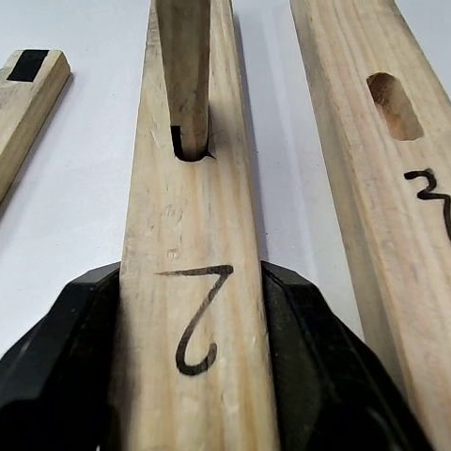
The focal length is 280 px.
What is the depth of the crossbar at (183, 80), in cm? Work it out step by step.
Physical size ≈ 1.1 cm
Edges: (163, 81), (208, 80)
Size in pixels = √((208 − 163)² + (81 − 80)²) = 45 px
Distance = focal length × physical size / size in pixels = 280 × 1.1 / 45 = 6.8 cm
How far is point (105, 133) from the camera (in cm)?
14.1
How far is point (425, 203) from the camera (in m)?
0.092
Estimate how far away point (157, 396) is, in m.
0.070
